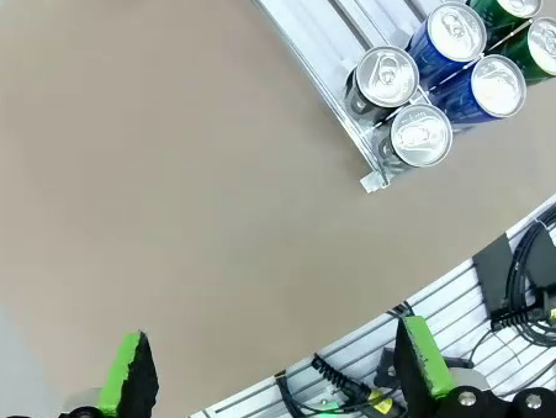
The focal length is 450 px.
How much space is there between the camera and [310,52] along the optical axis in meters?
0.485

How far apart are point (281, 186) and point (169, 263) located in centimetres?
15.5

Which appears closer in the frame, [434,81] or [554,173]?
[434,81]

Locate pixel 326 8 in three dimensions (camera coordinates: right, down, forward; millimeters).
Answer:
(59, -233, 483)

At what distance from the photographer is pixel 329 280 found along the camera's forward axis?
1.632 feet

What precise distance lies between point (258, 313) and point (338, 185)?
171 mm

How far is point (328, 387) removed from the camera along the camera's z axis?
0.643 meters

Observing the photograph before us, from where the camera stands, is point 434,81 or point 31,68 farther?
point 31,68

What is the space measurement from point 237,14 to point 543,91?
0.392 meters

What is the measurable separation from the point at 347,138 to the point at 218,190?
0.508 ft

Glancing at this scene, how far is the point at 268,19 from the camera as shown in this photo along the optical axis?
488mm

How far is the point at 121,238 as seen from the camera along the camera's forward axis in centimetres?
50.1

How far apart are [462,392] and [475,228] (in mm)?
438

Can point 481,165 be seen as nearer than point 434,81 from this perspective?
No

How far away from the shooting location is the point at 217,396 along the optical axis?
50.6cm

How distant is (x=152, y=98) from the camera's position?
0.495 m

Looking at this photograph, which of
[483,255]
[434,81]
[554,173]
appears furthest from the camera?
[483,255]

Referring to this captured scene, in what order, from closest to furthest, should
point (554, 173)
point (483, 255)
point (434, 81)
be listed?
point (434, 81), point (554, 173), point (483, 255)

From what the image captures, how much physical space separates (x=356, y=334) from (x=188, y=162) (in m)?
0.349

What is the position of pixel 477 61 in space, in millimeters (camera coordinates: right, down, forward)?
(176, -128, 350)

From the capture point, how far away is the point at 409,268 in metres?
0.495

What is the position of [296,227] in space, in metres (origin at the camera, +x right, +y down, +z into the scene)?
(0.021, 0.020, 0.496)

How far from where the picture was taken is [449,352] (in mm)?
645
